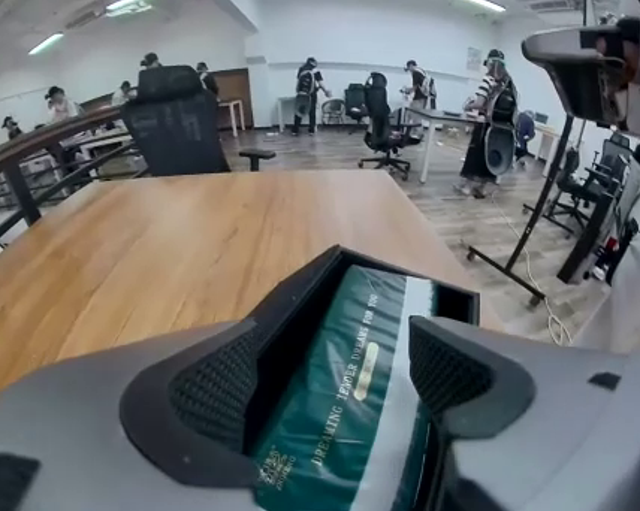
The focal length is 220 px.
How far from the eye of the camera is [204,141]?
41.38 inches

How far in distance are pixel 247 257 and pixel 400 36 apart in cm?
590.2

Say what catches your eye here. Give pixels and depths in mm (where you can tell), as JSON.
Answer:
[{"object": "packet", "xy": [337, 417]}, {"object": "container", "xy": [305, 311], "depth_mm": 168}]

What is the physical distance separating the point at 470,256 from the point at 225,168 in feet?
5.768

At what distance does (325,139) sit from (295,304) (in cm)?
444.1

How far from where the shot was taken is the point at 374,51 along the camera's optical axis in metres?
3.584

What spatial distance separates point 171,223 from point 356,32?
5526 millimetres

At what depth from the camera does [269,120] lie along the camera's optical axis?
4.518 m

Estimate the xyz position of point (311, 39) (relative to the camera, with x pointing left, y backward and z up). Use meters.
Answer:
(0.240, -3.380, 4.437)

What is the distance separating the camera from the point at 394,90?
4210mm

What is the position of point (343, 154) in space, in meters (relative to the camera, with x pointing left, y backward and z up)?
(-0.355, -3.260, 1.567)

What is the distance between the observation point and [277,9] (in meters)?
2.873

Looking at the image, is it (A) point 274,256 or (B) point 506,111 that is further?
(B) point 506,111

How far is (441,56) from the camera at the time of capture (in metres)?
3.581

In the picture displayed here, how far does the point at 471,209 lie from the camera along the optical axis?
1980mm

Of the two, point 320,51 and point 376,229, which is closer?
point 376,229

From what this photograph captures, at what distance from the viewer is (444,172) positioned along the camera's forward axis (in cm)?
272.2

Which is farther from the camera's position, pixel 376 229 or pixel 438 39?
pixel 438 39
